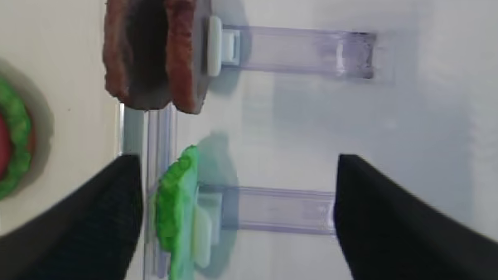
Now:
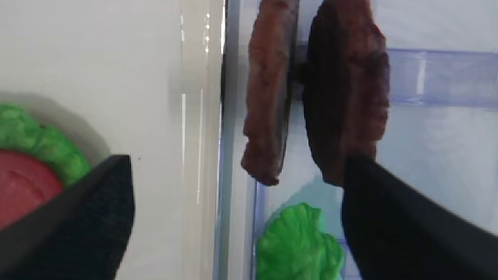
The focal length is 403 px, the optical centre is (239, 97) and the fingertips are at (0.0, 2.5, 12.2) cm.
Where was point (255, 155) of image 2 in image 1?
[110, 76]
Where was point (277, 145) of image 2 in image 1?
[123, 68]
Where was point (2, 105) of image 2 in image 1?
out of view
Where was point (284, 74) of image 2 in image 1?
[123, 16]
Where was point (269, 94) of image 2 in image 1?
[112, 30]
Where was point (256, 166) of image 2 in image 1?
[112, 85]
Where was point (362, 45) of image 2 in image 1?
out of view
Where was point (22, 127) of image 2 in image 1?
out of view
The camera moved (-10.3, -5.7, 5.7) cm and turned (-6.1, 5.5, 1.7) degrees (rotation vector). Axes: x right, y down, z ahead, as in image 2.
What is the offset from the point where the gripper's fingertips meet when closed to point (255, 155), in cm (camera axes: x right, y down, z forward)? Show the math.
In image 1: (110, 76)
Lens distortion: small
Without the rotation = (110, 76) rotated by (6.1, -5.5, -1.7) degrees = (63, 36)
Shift in x = 63 - 255 = -192 px
Pixels from centre = 63 - 239 = -176 px
Depth = (focal length * move right - pixels from centre * move ahead) / shift = (403 * (-10.3) - (-176) * 5.7) / (-192) = (-4150.9 - (-1003.2)) / (-192) = -3147.7 / (-192) = 16.4 cm
Right of the camera = (x - centre x) * depth / focal length = (255 - 239) * 16.4 / 403 = 0.7 cm
Down from the camera = (y - centre y) * depth / focal length = (155 - 97) * 16.4 / 403 = 2.4 cm
From the fingertips = (right, down, depth) - fingertips = (0.7, 2.4, 16.4) - (0.0, 2.5, 12.2) = (0.7, -0.1, 4.2) cm
Between the fingers? no
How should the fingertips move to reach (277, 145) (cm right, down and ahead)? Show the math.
In image 1: (123, 68)
Lens distortion: small
Without the rotation = (123, 68) rotated by (6.1, -5.5, -1.7) degrees = (76, 27)
Shift in x = 76 - 277 = -201 px
Pixels from centre = 76 - 239 = -163 px
Depth = (focal length * move right - pixels from centre * move ahead) / shift = (403 * (-10.3) - (-163) * 5.7) / (-201) = (-4150.9 - (-929.1)) / (-201) = -3221.8 / (-201) = 16.0 cm
Right of the camera = (x - centre x) * depth / focal length = (277 - 239) * 16.0 / 403 = 1.5 cm
Down from the camera = (y - centre y) * depth / focal length = (145 - 97) * 16.0 / 403 = 1.9 cm
From the fingertips = (right, down, depth) - fingertips = (1.5, 1.9, 16.0) - (0.0, 2.5, 12.2) = (1.5, -0.6, 3.8) cm
Between the fingers? no
